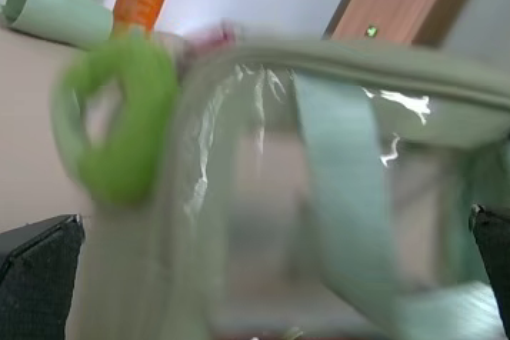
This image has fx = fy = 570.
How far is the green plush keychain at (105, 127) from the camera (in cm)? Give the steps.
Physical size ≈ 5.5 cm
Endpoints: (89, 192), (130, 35)
Size in pixels = sqrt((130 - 89)^2 + (192 - 35)^2) = 162 px
Depth = focal length * physical size / size in pixels = 570 * 5.5 / 162 = 19.4 cm
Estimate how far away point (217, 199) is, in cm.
17.2
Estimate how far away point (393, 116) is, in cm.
21.5
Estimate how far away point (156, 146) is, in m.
0.178
